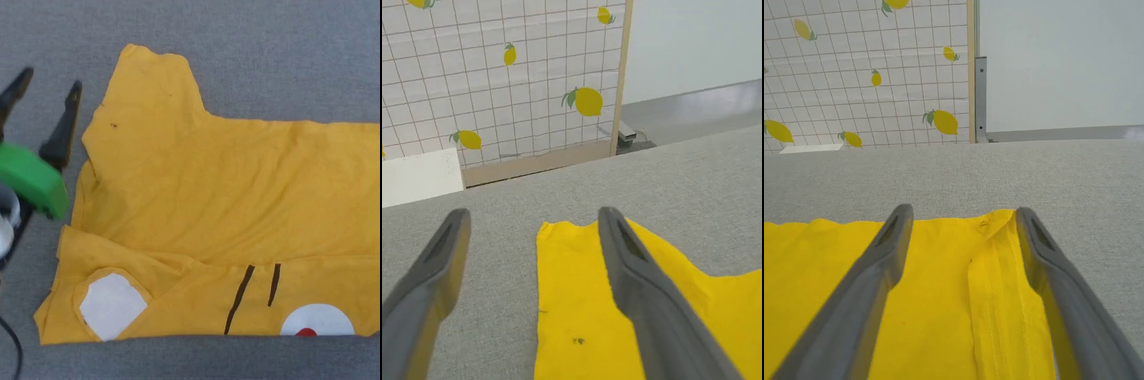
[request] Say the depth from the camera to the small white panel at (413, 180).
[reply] 72.5 cm
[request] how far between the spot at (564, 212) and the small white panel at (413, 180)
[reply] 54.3 cm
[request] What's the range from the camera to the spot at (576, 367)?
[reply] 20.1 cm
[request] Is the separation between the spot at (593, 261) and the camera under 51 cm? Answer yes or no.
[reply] Yes
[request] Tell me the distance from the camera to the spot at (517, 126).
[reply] 85.8 cm
